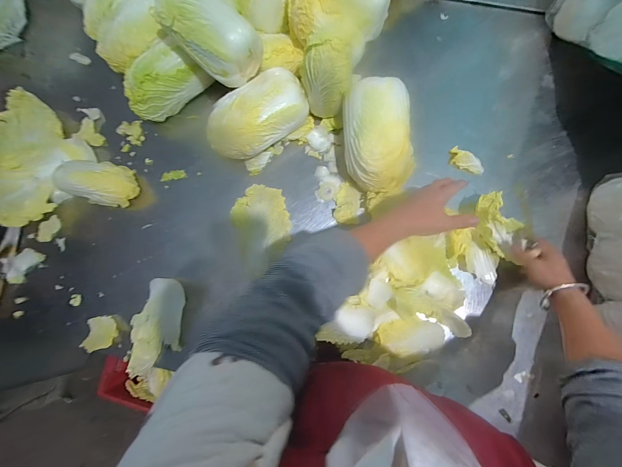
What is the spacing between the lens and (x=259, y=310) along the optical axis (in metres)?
0.245

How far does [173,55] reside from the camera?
0.502m

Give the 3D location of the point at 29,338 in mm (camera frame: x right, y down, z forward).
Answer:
(-597, 223, 563)

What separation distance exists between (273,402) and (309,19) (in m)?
0.559

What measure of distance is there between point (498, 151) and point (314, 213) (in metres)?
0.412

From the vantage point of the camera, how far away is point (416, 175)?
606mm

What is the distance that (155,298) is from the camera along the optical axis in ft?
1.724

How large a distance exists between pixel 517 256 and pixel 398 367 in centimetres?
29.7

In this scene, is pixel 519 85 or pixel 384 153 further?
pixel 519 85

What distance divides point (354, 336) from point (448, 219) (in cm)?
25.8

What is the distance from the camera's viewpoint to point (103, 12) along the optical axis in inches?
20.43

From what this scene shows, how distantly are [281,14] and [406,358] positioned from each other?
0.690 metres

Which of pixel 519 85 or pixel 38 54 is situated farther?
pixel 38 54

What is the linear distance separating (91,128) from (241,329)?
632 mm

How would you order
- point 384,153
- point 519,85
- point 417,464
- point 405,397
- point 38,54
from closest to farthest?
1. point 417,464
2. point 405,397
3. point 384,153
4. point 519,85
5. point 38,54

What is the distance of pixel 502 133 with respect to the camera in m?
0.565

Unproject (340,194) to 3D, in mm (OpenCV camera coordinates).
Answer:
(60, -80, 545)

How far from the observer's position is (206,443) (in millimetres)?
151

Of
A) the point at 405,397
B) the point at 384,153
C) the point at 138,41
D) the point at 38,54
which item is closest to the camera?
the point at 405,397

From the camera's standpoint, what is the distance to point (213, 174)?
22.71 inches

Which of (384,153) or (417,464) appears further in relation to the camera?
(384,153)

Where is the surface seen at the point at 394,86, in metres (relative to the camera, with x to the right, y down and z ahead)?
(0.144, -0.256, 0.462)

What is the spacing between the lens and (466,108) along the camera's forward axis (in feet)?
1.883
